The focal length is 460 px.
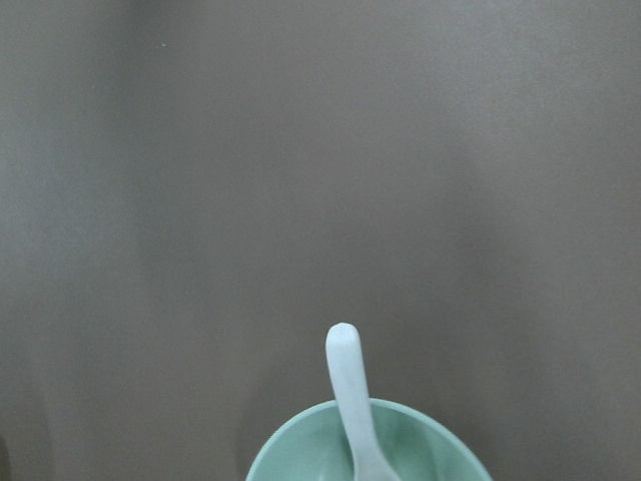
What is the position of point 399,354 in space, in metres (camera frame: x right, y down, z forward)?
(0.046, 0.069, 0.278)

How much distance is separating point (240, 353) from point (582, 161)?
9.43 inches

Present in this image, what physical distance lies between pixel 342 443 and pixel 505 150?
0.197m

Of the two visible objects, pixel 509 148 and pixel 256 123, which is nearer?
pixel 509 148

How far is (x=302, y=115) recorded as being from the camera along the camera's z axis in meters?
0.321

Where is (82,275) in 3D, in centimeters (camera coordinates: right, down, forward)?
(-18.2, 2.8, 35.3)

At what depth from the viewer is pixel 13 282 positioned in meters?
0.371

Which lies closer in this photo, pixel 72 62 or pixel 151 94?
pixel 151 94

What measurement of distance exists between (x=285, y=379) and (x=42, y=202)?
24.9 centimetres

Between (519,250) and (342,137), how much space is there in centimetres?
13.2

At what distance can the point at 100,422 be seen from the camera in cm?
32.9

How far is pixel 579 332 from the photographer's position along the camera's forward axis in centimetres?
25.2

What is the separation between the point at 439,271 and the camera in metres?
0.279

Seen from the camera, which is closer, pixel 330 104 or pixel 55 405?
pixel 330 104

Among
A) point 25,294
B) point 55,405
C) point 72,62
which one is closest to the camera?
point 55,405

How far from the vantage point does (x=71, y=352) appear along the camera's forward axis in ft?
1.132

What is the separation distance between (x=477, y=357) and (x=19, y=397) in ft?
1.100

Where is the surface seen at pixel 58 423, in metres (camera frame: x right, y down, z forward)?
(-0.193, 0.135, 0.338)

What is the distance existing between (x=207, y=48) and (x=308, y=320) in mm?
219

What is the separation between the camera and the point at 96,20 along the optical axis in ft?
1.284

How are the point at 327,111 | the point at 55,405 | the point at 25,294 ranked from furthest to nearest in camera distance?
the point at 25,294 > the point at 55,405 > the point at 327,111

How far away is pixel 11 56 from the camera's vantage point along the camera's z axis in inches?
16.34

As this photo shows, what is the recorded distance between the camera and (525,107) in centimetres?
27.9
